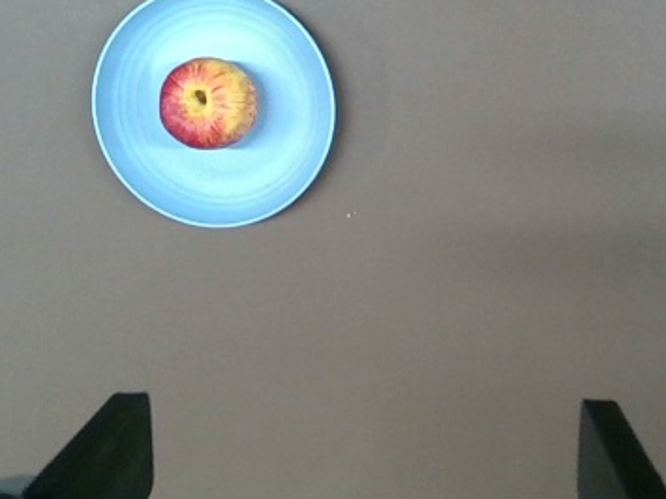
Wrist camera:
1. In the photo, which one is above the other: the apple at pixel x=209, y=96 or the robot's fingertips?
The apple at pixel x=209, y=96.
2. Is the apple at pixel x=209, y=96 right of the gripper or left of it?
Left.
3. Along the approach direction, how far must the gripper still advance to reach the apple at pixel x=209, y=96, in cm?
39.6 cm.
